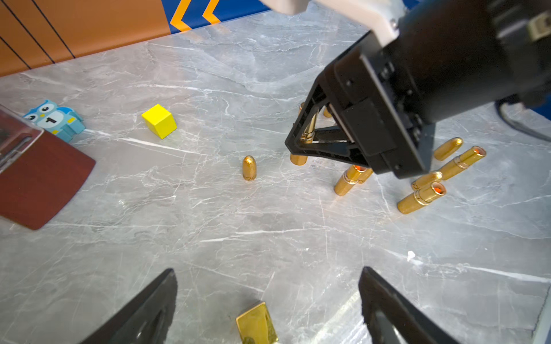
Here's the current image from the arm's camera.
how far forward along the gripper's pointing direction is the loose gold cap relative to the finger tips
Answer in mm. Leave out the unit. 160
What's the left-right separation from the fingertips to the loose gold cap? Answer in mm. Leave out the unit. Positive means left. 26
